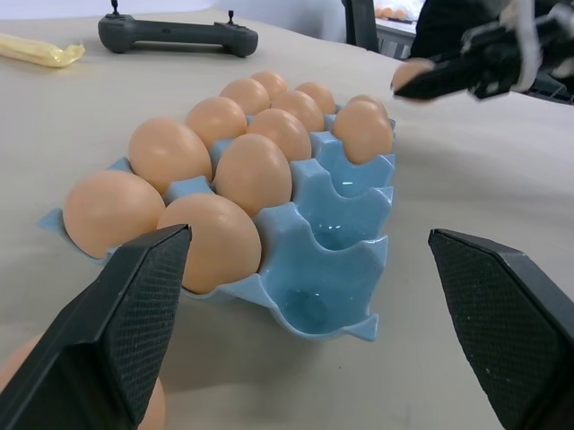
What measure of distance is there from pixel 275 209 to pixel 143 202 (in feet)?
0.19

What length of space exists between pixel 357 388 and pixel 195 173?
0.405ft

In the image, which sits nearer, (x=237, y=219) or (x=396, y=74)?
(x=237, y=219)

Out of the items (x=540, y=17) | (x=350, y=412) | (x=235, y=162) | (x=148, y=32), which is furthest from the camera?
(x=148, y=32)

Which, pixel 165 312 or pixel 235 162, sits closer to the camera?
pixel 165 312

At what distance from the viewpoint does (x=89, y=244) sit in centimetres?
14.1

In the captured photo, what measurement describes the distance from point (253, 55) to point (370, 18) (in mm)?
737

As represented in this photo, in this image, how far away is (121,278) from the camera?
6.7cm

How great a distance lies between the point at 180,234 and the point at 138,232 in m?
0.06

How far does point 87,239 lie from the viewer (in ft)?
0.46

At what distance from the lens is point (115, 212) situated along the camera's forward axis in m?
0.14

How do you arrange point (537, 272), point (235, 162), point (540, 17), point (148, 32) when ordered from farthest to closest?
point (148, 32) → point (540, 17) → point (235, 162) → point (537, 272)

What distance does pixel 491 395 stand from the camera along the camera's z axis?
74 mm

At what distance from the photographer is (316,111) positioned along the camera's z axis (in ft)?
0.85

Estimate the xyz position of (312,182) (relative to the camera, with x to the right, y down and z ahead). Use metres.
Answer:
(0.014, -0.019, 0.192)

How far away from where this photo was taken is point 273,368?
0.444 ft

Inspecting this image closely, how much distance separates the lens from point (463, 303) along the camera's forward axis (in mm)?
86

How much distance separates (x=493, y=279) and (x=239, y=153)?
13.4cm

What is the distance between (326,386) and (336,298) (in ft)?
0.12

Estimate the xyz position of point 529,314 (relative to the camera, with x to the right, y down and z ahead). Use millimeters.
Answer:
(44, 18, 64)

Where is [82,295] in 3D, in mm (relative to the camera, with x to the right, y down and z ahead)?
(-38, 15, 65)

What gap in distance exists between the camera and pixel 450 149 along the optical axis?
34.7 centimetres
